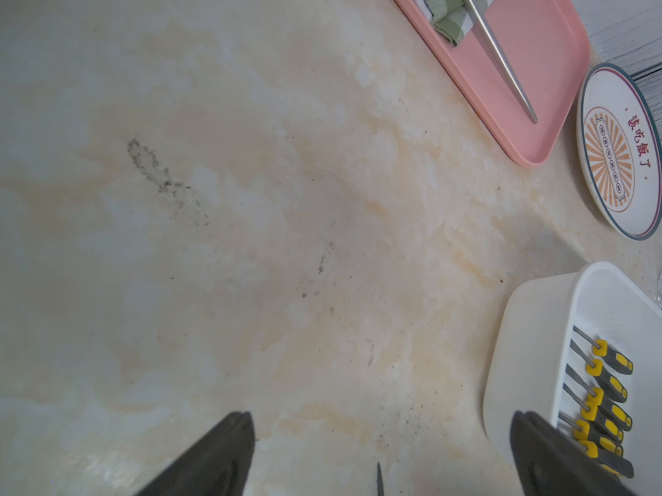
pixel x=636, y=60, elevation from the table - 0.029 m
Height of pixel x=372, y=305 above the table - 0.000 m
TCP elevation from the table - 0.078 m
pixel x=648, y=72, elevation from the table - 0.032 m
